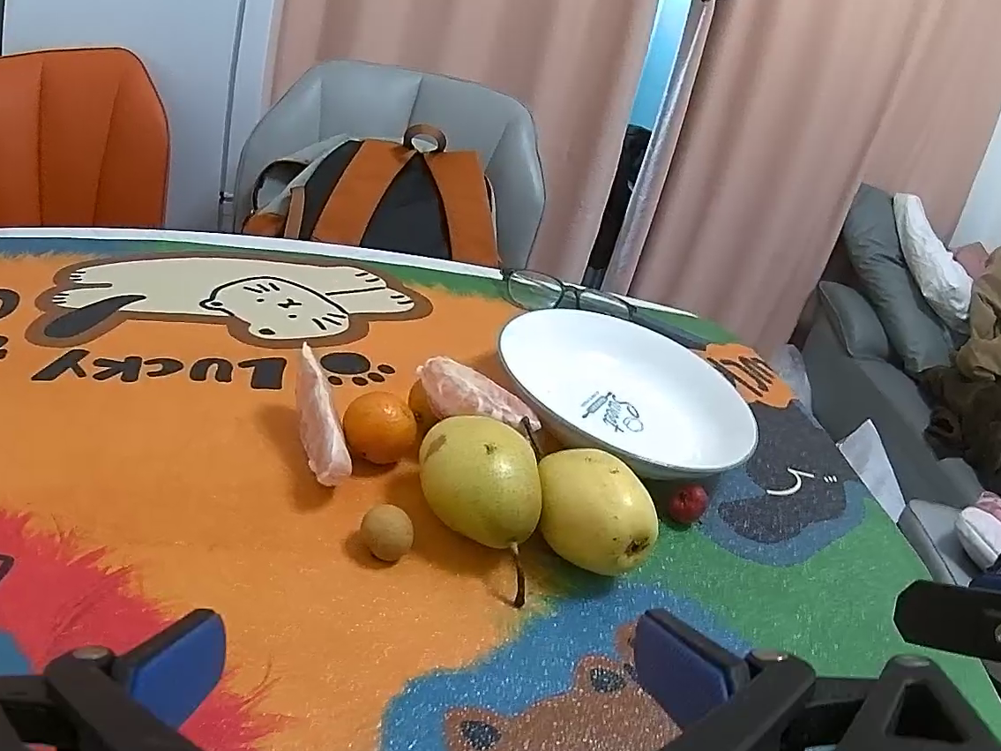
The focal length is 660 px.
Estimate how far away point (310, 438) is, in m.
0.370
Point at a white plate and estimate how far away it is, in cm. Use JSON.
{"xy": [607, 383], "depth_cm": 51.8}
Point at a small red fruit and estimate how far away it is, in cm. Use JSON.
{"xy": [690, 498], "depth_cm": 39.6}
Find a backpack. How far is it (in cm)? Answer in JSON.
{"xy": [421, 199], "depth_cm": 86.7}
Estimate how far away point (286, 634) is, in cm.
28.6
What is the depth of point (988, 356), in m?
1.430
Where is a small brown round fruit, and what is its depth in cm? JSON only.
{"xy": [386, 530], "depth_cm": 32.4}
